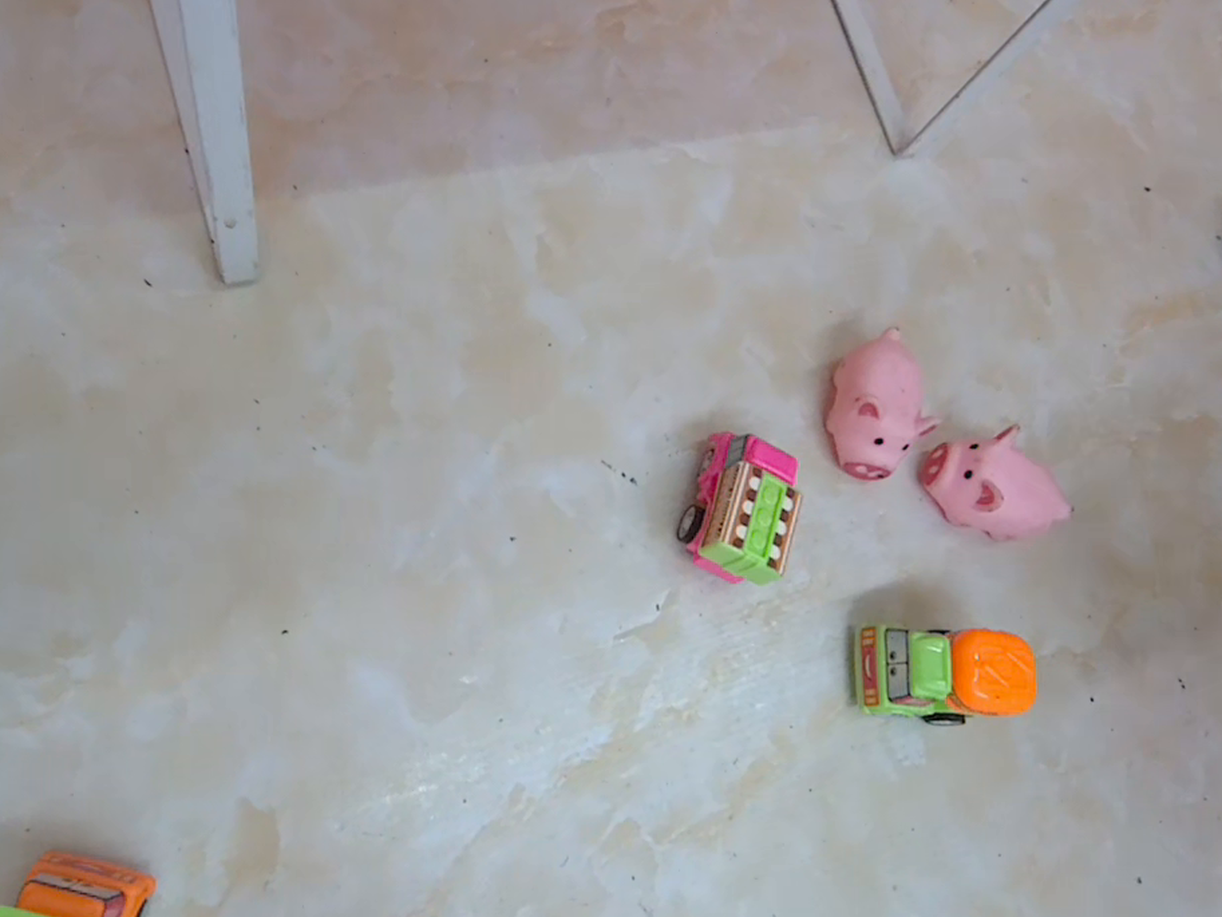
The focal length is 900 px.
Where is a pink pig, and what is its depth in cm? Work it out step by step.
Position in the image: (870, 418)
Edge pixels: (846, 356), (902, 454)
Size in pixels = √((902 - 846)² + (454 - 356)²) = 113 px
Physical size ≈ 3.9 cm
Distance = focal length · physical size / size in pixels = 900 · 3.9 / 113 = 31.1 cm
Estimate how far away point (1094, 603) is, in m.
0.35
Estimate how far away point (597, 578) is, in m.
0.30
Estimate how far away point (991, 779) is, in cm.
32.2
